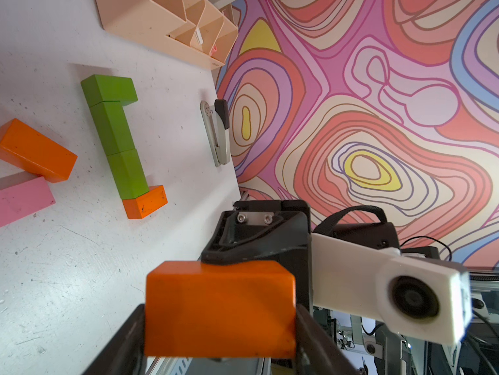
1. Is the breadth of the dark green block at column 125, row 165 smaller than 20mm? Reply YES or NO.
NO
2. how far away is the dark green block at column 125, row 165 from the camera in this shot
295mm
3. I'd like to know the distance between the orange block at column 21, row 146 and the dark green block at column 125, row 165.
112mm
